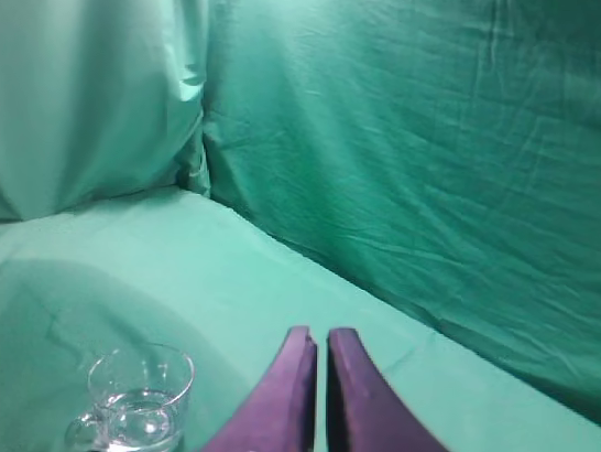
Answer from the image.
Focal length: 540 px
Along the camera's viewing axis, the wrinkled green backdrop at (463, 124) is 65.2 cm out.
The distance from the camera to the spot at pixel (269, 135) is 89.6 cm.
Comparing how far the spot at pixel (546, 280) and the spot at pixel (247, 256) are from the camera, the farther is the spot at pixel (247, 256).
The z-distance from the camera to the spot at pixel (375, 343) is 68.2 cm.
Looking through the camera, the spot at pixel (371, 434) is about 7.6 cm away.
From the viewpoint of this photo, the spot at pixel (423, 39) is 66.4 cm away.
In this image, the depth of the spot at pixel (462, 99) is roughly 64.5 cm.
